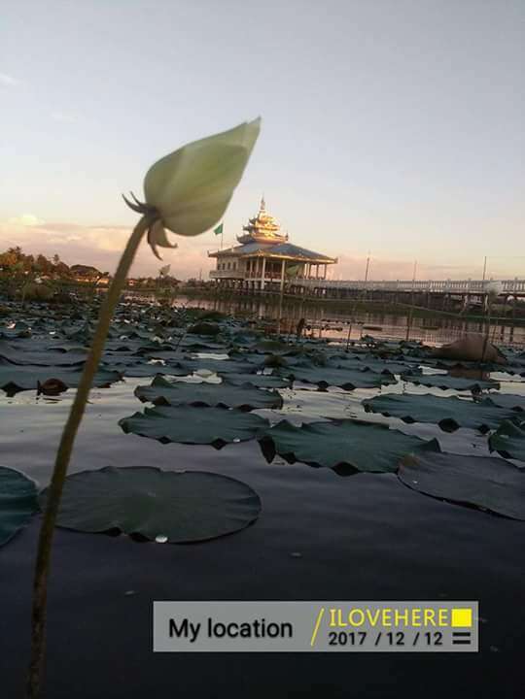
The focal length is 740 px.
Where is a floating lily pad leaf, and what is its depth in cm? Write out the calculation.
Location: (157, 504)
Endpoints: (43, 500), (259, 508)
Apparent size = √((259 - 43)² + (508 - 500)²) = 216 px
True size ≈ 38.0 cm
Depth = focal length × true size / apparent size = 740 × 38.0 / 216 = 130.2 cm
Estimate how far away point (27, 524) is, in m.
1.279
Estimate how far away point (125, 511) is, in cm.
129.3
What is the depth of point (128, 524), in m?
1.283
